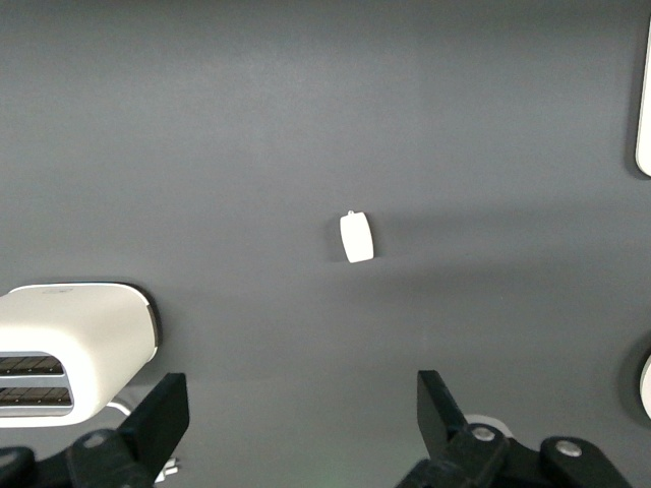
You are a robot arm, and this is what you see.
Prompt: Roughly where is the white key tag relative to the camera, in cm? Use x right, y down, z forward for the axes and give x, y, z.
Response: (3.7, -1.4, 51.4)

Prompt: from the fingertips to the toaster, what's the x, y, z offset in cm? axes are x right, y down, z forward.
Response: (-27.7, 4.7, 27.2)

